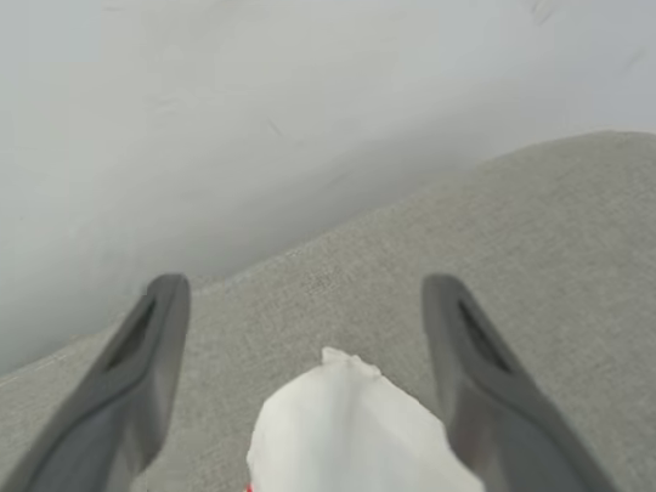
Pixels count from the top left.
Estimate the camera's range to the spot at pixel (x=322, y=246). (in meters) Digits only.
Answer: 0.319
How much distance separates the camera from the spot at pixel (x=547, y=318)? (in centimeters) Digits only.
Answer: 26.7
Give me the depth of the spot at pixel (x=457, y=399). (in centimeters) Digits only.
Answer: 8.8
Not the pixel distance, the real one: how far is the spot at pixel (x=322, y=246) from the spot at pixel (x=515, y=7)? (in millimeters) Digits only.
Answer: 230
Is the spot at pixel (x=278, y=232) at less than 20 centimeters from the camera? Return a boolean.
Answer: false
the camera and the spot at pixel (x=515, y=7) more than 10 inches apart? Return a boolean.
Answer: true
